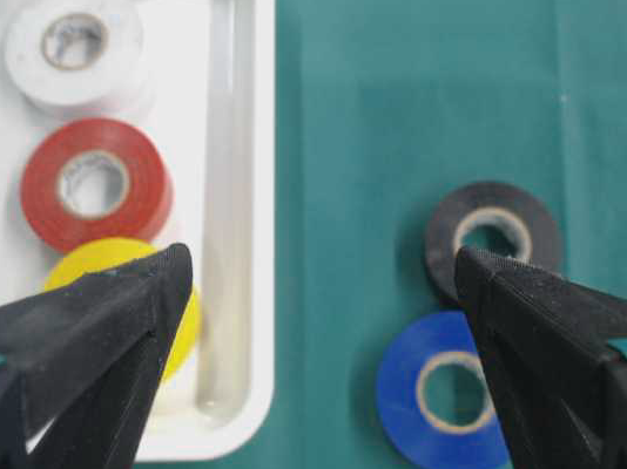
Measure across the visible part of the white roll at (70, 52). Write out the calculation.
True span ≈ 7.6 cm
Edge pixels: (6, 61), (143, 42)
Span in pixels = √((143 − 6)² + (61 − 42)²) = 138 px
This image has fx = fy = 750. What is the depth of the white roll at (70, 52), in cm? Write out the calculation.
Distance from the camera = focal length × true span / span in pixels = 750 × 7.6 / 138 = 41.3 cm
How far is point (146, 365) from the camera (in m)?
0.140
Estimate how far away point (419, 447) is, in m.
0.340
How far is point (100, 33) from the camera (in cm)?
41.6
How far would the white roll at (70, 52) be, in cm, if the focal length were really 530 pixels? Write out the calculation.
Distance from the camera = focal length × true span / span in pixels = 530 × 7.6 / 138 = 29.2 cm
